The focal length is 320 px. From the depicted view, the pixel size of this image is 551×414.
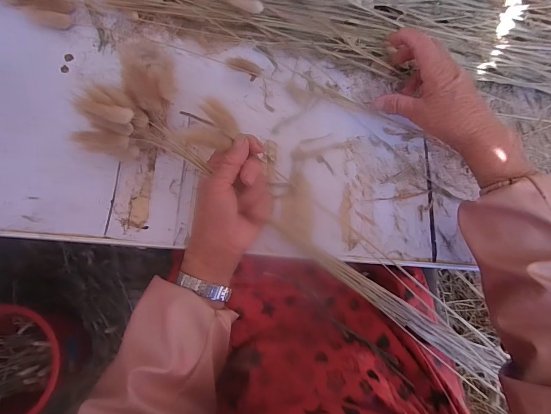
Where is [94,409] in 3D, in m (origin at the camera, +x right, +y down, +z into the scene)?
(-0.144, 0.162, 0.257)

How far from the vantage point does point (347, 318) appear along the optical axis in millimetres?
398

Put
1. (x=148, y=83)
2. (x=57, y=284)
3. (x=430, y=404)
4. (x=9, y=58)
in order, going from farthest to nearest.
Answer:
(x=57, y=284) > (x=9, y=58) > (x=430, y=404) > (x=148, y=83)

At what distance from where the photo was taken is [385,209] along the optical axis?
39.1cm

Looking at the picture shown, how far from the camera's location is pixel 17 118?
1.210 feet

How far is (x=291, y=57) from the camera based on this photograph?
0.422 meters

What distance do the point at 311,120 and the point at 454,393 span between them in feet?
1.165

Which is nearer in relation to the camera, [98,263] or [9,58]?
[9,58]

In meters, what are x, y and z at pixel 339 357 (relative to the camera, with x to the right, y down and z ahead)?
(0.066, 0.155, 0.333)

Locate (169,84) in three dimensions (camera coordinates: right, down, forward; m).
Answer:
(-0.106, -0.123, 0.322)

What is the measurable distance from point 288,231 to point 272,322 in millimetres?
109

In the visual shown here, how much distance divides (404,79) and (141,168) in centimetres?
33.9

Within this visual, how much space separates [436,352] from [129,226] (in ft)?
1.260

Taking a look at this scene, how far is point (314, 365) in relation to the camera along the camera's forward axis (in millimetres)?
315

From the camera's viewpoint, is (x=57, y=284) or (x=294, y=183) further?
(x=57, y=284)

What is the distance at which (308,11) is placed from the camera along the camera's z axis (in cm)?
40.9

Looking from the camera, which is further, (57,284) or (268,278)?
(57,284)

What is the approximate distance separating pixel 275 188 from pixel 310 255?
88 millimetres

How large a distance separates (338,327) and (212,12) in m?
0.416

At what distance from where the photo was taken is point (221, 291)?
1.056 feet

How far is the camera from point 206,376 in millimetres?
287

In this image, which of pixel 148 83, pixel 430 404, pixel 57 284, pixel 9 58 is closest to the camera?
pixel 148 83

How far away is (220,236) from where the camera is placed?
31.5 centimetres
